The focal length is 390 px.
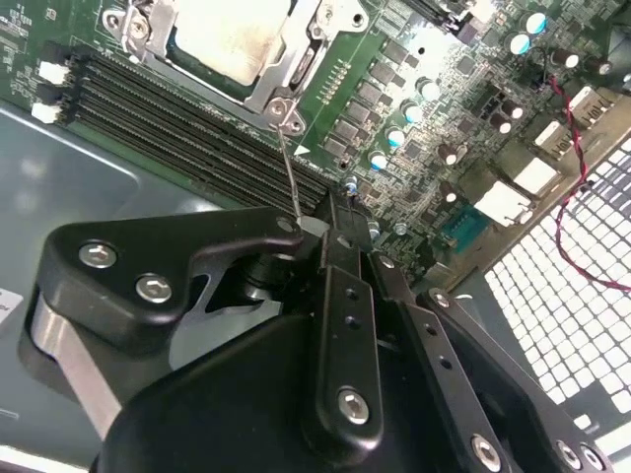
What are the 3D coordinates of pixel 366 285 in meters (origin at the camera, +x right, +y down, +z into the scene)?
(0.013, 0.013, 0.099)

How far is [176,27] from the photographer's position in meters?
0.17

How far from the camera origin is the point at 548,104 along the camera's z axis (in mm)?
187

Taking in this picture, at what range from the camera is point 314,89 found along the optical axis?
18.8 centimetres

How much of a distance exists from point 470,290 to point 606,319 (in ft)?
0.23

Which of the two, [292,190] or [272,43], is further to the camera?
[292,190]

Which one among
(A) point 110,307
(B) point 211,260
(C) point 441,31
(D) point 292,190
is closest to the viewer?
(A) point 110,307

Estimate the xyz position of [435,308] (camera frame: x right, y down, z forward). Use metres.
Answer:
(0.035, 0.021, 0.112)

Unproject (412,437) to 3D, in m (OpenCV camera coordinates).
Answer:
(0.018, 0.036, 0.070)

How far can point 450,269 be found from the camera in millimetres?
214

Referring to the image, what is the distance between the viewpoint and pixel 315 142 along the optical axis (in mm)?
202

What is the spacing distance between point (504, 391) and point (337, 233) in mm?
62

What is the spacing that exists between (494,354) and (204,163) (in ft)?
0.55

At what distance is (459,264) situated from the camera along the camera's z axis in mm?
218

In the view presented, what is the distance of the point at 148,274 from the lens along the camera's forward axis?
0.07 metres

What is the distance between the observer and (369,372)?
0.231ft

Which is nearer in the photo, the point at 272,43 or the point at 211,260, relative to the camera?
the point at 211,260

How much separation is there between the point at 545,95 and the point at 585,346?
4.64 inches

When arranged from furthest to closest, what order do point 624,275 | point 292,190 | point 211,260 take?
1. point 292,190
2. point 624,275
3. point 211,260

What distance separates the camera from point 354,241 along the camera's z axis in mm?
127

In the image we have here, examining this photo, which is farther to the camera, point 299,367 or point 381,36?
point 381,36

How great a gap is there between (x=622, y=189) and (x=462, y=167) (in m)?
0.07

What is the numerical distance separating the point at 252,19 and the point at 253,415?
0.16 metres
